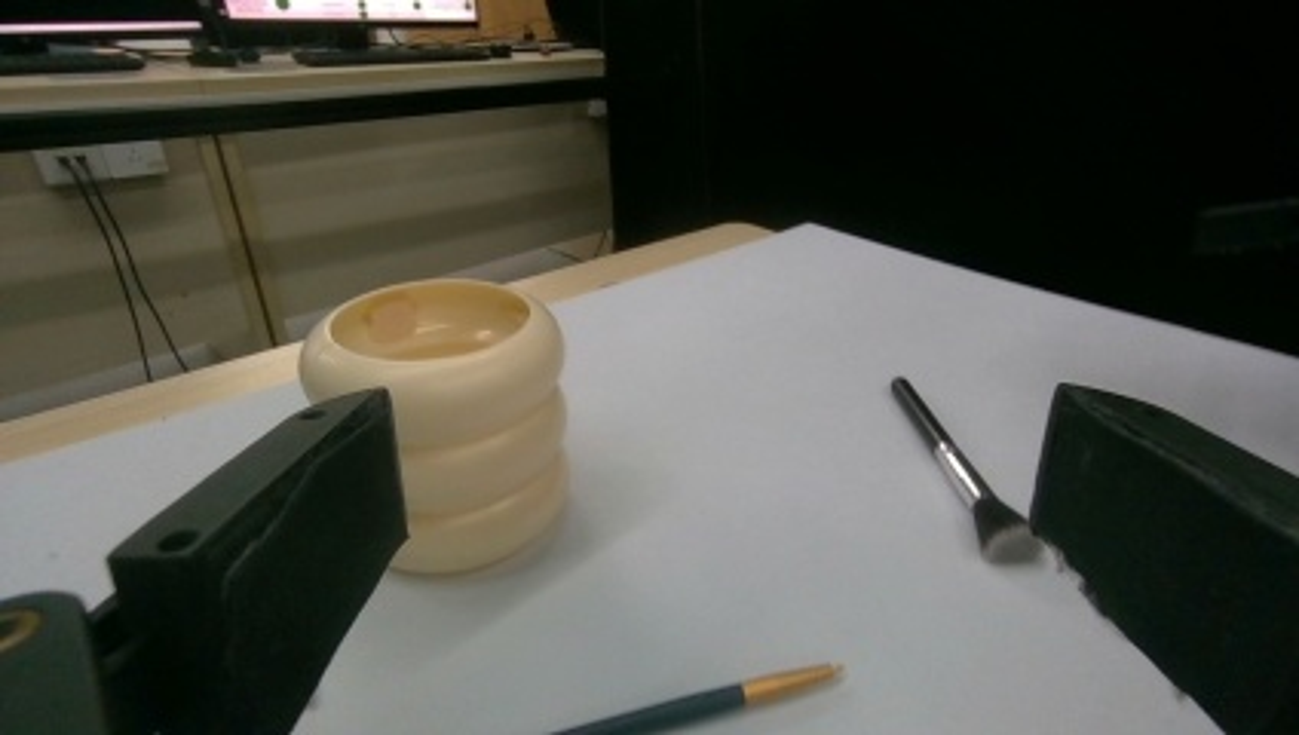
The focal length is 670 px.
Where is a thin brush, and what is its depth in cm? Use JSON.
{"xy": [696, 702], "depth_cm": 22.4}
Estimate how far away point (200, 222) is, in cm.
126.7
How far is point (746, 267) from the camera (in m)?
0.604
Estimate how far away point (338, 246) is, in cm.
148.3
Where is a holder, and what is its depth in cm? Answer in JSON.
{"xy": [436, 424], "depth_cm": 23.6}
